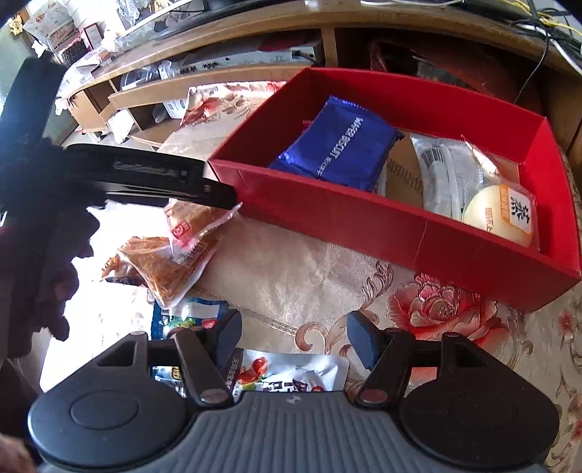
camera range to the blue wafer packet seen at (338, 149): 197 mm.
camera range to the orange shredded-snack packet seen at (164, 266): 209 mm.
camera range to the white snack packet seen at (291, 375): 167 mm.
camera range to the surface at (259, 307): 207 mm.
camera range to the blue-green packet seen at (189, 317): 199 mm.
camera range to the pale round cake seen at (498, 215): 142 mm.
